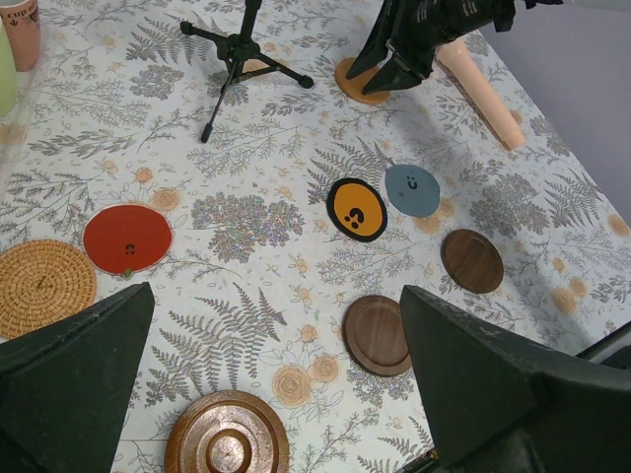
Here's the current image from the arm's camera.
Input: What's the camera depth reading for pixel 333,124? Reply in plain English.
Output: The scene depth at pixel 333,124 is 599 mm.
Input: What's the z-distance of pixel 441,110 from the camera? Reply in plain English.
Output: Relative to the camera, pixel 441,110 sits at a depth of 695 mm.
Input: how far away is pixel 552,444 from the camera in this shot
Reply in plain English.
Output: Pixel 552,444 lies at roughly 70 mm from the camera.
Input: Quick one: depth of pixel 498,195? Reply in plain English.
Output: Along the camera's viewing axis, pixel 498,195 is 650 mm out.
Input: which one closer to camera, pixel 225,55 or pixel 492,72? Reply in plain English.
Output: Pixel 225,55 and pixel 492,72 differ in depth, and the closer of them is pixel 225,55.
Input: Depth of pixel 504,286 from the viewer? Reply in plain English.
Output: Along the camera's viewing axis, pixel 504,286 is 574 mm out.
Input: Roughly how far is pixel 552,444 from pixel 492,72 in the actual scene? Reply in plain English.
Output: The segment joining pixel 552,444 and pixel 492,72 has a length of 846 mm.
